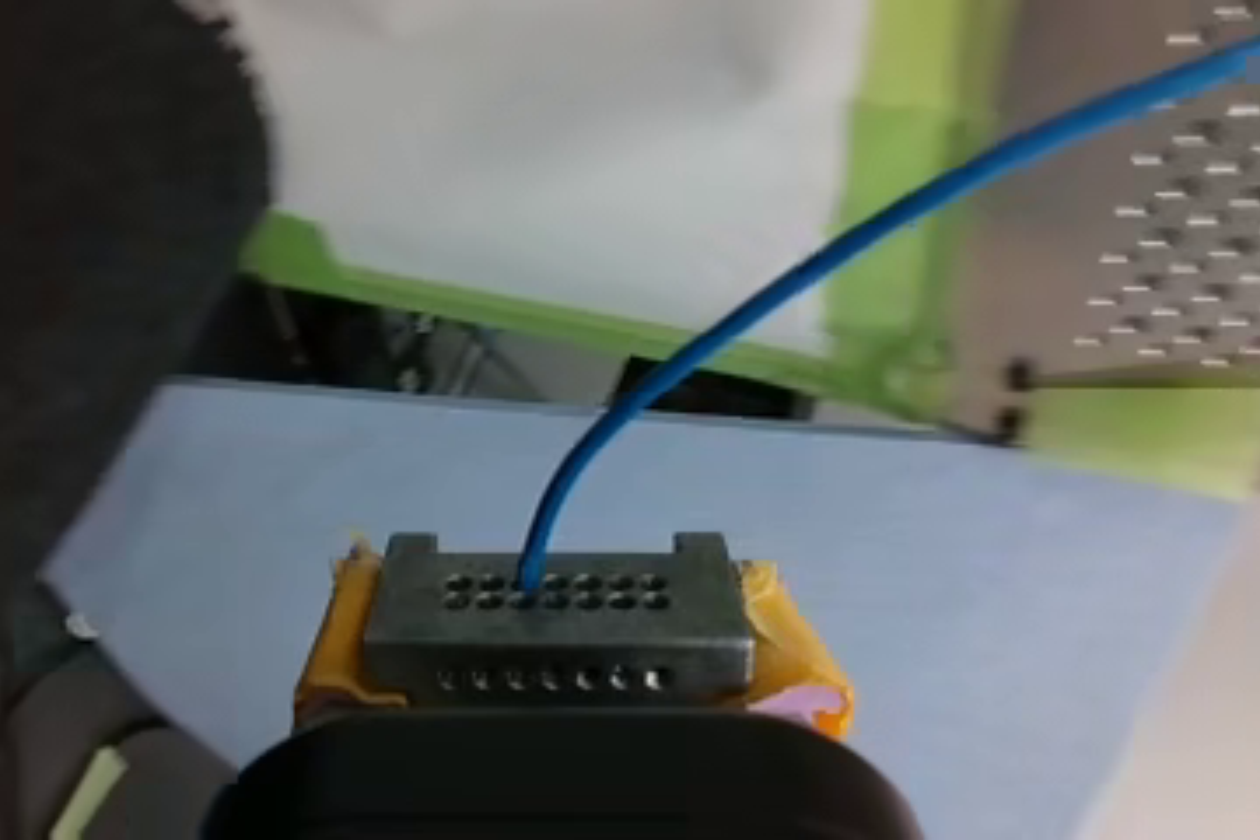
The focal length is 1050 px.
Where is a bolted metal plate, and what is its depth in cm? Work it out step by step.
Location: (628, 638)
Edges: (369, 621), (743, 621)
Size in the image = 743 - 369 = 374 px
True size ≈ 4.0 cm
Depth = focal length · true size / size in the image = 1050 · 4.0 / 374 = 11.2 cm
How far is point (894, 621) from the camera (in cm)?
52.5
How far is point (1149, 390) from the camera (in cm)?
38.2
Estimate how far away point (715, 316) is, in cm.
44.3
